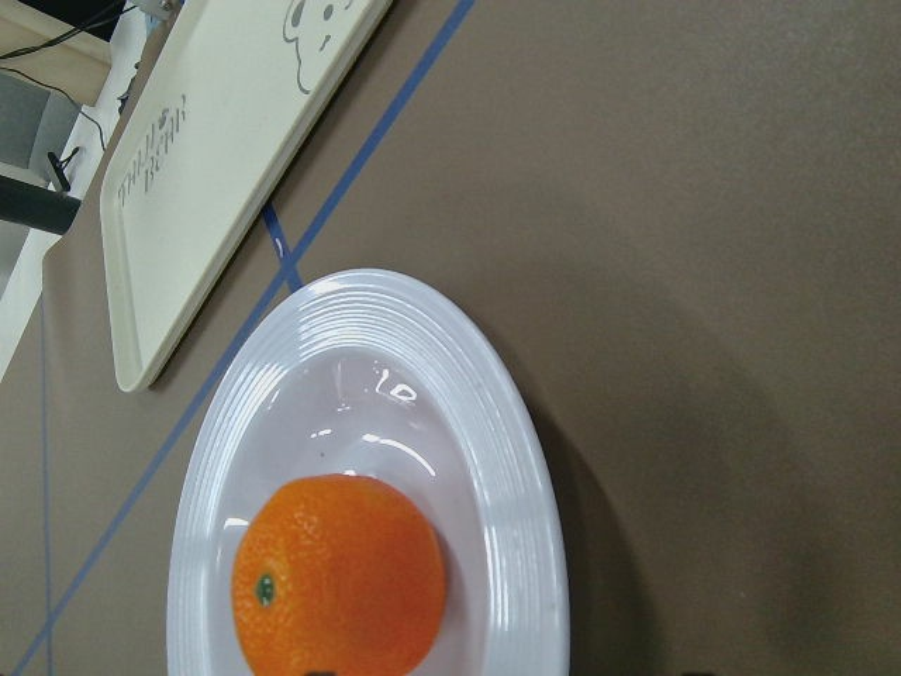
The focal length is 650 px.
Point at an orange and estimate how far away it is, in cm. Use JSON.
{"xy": [339, 566], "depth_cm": 18.8}
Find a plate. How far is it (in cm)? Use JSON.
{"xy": [368, 376], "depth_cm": 24.0}
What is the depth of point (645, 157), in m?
0.20
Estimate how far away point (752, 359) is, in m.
0.17
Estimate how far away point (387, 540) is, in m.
0.20
